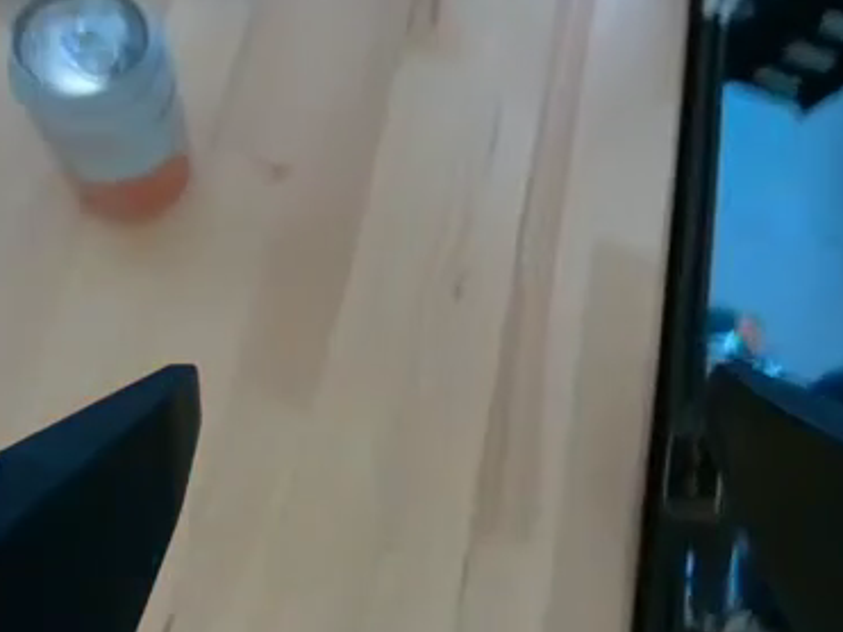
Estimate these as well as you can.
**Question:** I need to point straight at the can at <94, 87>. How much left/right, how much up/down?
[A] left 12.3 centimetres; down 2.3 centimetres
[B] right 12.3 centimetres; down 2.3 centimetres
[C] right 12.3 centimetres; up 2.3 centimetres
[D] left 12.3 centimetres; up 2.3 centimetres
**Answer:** [D]

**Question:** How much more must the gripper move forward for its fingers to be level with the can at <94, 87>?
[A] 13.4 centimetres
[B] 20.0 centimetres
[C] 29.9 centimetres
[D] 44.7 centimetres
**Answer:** [B]

